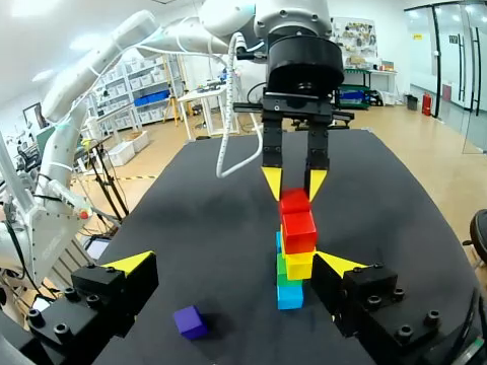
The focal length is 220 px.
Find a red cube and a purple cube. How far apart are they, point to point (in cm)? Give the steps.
Red cube: pixel (299, 230), depth ≈ 19.1 cm
Purple cube: pixel (191, 326), depth ≈ 19.6 cm
Difference in the image plane ≈ 16.3 cm
Depth difference = 19.6 − 19.1 = 0.5 cm
Distance = √(difference in the image plane² + depth difference²) = √(16.3² + 0.5²) = 16.3 cm
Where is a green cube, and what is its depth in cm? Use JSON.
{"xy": [279, 263], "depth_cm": 23.0}
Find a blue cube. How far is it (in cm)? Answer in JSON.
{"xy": [290, 294], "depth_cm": 21.9}
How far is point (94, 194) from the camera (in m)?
2.215
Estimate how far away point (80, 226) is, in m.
0.519
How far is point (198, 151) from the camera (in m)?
0.688
